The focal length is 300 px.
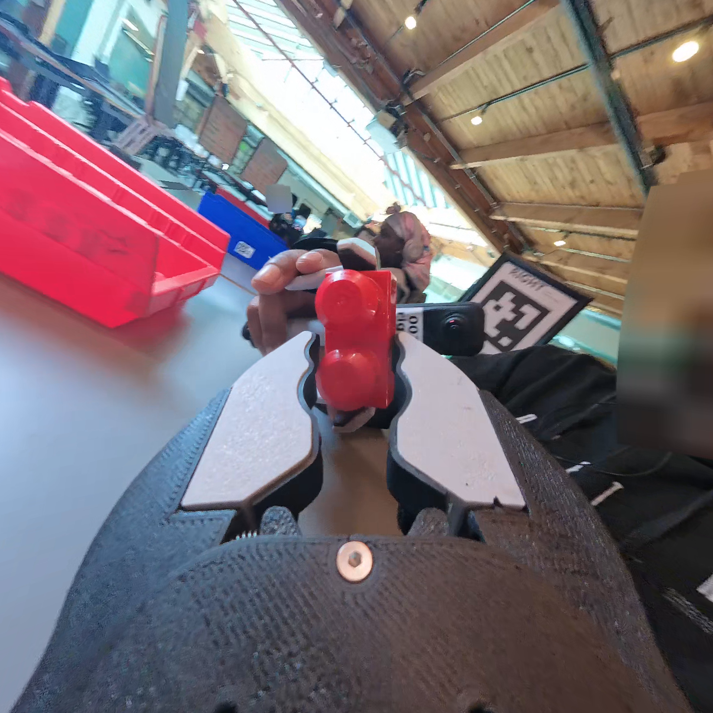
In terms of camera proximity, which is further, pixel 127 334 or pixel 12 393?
pixel 127 334

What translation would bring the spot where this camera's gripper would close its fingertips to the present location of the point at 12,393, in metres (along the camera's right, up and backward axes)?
(-0.202, -0.031, -0.032)

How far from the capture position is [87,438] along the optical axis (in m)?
0.181

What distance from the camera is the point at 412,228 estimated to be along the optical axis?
1.401 meters

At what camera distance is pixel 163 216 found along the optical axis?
0.402 metres

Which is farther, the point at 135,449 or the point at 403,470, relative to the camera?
the point at 135,449

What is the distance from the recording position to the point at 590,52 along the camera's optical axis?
6.730 ft

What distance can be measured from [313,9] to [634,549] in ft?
18.961

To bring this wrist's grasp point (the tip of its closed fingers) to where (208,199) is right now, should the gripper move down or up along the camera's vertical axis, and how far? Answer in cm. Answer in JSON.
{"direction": "up", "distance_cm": 37.3}

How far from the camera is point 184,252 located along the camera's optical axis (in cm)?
41.7

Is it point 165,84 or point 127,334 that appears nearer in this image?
point 127,334

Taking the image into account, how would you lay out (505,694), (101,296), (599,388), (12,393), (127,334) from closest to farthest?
1. (505,694)
2. (12,393)
3. (101,296)
4. (127,334)
5. (599,388)

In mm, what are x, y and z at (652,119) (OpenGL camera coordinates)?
(2529, 2024, -2558)

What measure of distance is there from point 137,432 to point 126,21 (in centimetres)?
710.2

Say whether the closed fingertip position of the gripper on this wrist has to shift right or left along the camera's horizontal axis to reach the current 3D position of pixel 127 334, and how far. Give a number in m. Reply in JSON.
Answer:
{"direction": "left", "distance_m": 0.215}

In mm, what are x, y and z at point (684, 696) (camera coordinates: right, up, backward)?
(218, -226, -199)

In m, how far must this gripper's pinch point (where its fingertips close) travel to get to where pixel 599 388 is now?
0.385

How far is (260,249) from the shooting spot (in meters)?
0.826

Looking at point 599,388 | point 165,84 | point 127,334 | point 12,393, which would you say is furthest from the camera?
point 165,84

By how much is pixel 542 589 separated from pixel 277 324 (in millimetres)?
191

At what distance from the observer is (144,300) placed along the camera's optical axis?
0.854 feet

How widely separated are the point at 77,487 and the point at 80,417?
0.170ft

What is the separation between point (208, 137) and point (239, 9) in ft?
14.661

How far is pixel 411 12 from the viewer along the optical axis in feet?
10.272

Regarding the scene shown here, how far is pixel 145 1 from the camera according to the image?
4407mm

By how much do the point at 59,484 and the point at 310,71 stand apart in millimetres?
6661

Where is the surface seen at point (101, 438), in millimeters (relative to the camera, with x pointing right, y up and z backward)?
(-159, -51, -187)
